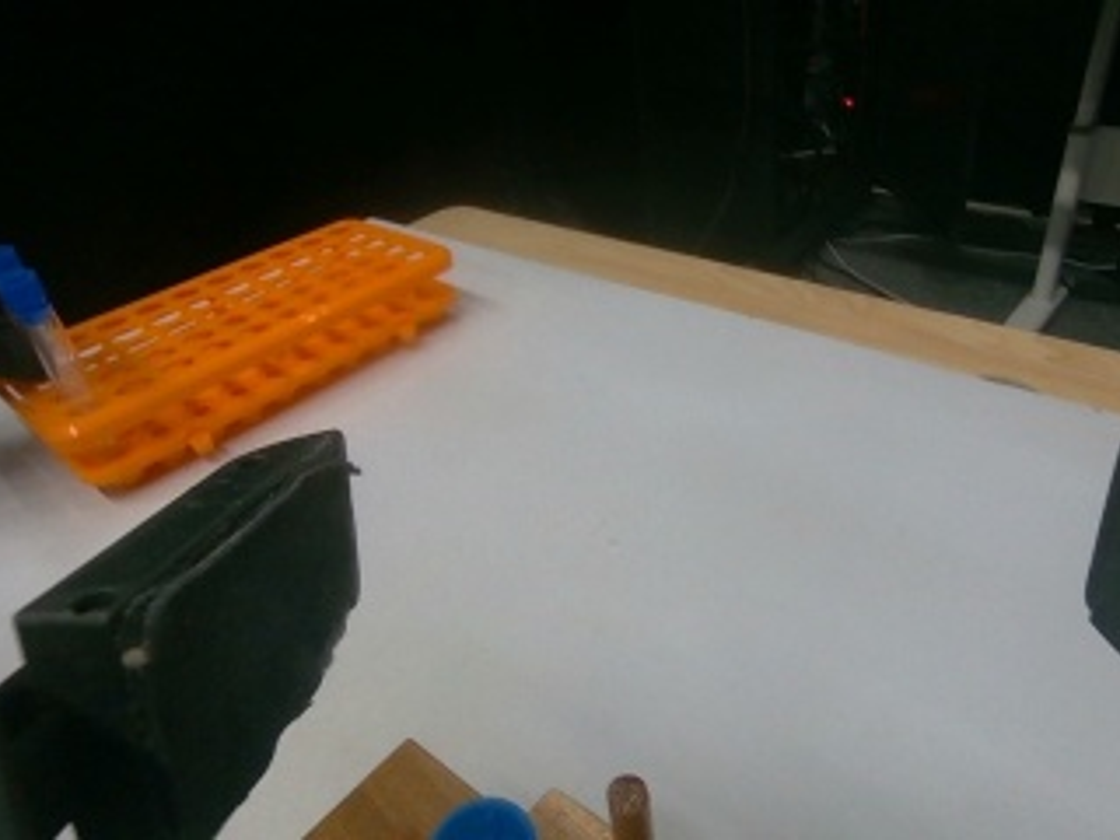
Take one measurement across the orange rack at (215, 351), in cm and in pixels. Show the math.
Real span ≈ 23.6 cm
Opposite edges: (39, 433), (451, 257)
Apparent span = √((451 − 39)² + (433 − 257)²) = 448 px
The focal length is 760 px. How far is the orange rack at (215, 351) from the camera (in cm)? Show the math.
Distance = focal length × real span / apparent span = 760 × 23.6 / 448 = 40.0 cm
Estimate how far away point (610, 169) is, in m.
1.701
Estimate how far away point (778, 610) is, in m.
0.294
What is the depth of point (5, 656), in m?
0.308
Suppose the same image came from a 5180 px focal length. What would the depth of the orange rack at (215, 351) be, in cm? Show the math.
Distance = focal length × real span / apparent span = 5180 × 23.6 / 448 = 272.9 cm
